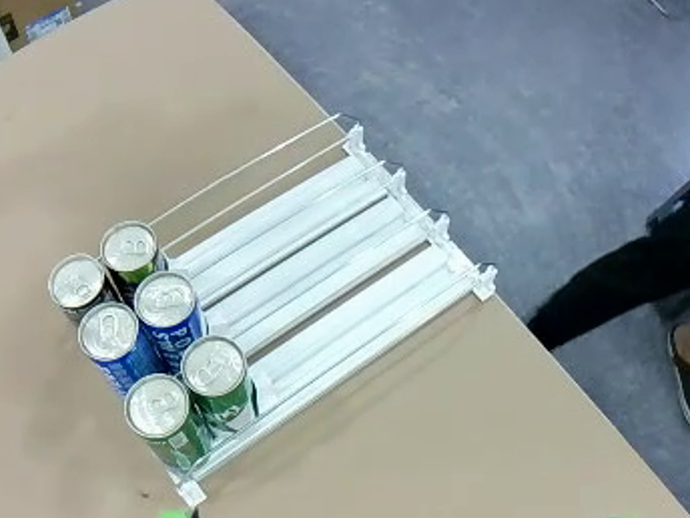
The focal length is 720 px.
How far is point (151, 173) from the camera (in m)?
0.788
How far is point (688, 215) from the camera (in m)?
1.102
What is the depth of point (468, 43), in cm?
209.2
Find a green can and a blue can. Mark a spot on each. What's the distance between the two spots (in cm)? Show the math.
Green can: pixel (215, 368), depth: about 55.5 cm
Blue can: pixel (167, 302), depth: about 57.3 cm
Offset in the image plane: about 7.0 cm
Depth offset = 57.3 - 55.5 = 1.8 cm
Straight-line distance = sqrt(offset in the image plane^2 + depth offset^2) = sqrt(7.0^2 + 1.8^2) = 7.2 cm
